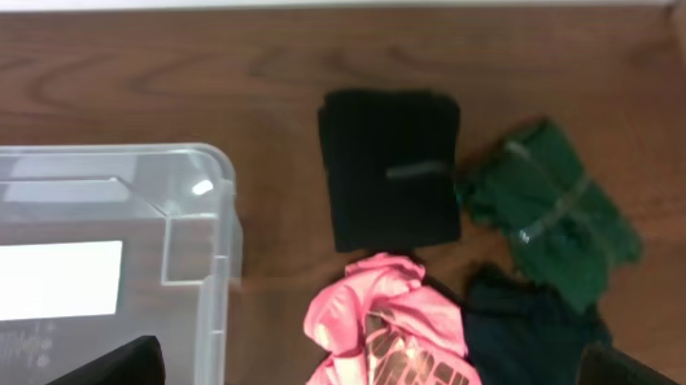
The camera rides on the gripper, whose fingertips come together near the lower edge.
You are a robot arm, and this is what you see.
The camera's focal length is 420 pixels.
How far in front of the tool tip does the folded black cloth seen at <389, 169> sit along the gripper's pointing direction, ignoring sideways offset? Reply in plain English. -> The forward distance from the fingertips along the tool axis to the folded black cloth seen at <389, 169> is 33.4 centimeters.
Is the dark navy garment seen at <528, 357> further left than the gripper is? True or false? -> False.
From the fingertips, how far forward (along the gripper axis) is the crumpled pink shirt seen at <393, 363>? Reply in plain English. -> The fingertips would draw even with the crumpled pink shirt seen at <393, 363> after a forward move of 20.9 centimeters.
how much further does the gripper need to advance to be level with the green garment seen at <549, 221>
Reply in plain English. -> The green garment seen at <549, 221> lies ahead of the gripper tips, along the gripper axis, by 30.4 centimeters.
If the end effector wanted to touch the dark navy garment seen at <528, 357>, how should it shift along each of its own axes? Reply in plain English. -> The fingertips will meet the dark navy garment seen at <528, 357> after a gripper-frame move of 14.5 centimeters right, 20.7 centimeters down and 23.0 centimeters forward.
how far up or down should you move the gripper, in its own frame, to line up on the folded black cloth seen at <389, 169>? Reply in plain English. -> The gripper's vertical error to the folded black cloth seen at <389, 169>, expressed in its own frame, is 5.9 centimeters down.
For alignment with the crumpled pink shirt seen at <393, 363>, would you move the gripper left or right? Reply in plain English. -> Relative to my fingers, the crumpled pink shirt seen at <393, 363> is on my right.
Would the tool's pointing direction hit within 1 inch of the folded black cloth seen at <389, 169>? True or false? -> False.
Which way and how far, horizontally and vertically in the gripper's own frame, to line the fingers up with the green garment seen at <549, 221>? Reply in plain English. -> To center the green garment seen at <549, 221> on the tool axis, the gripper moves 17.4 centimeters right and 10.2 centimeters down.
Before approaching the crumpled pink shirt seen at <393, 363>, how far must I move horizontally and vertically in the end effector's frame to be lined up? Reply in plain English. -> To center the crumpled pink shirt seen at <393, 363> on the tool axis, the gripper moves 1.9 centimeters right and 19.5 centimeters down.
